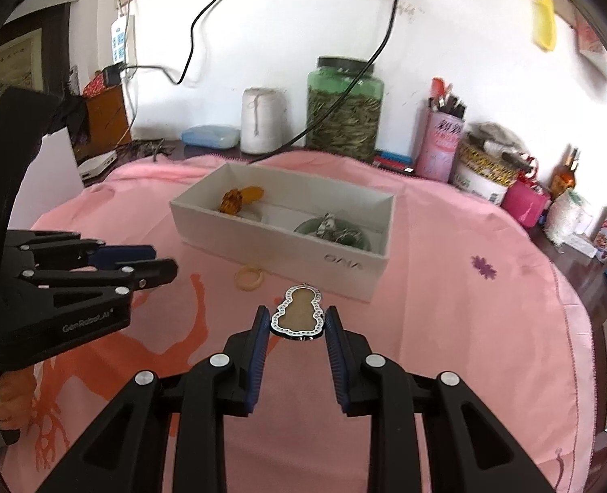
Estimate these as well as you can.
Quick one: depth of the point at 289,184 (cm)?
25.3 cm

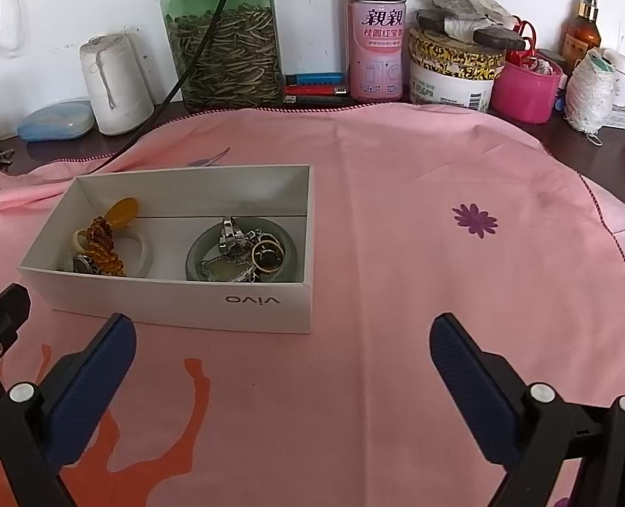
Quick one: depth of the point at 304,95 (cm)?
37.5 cm

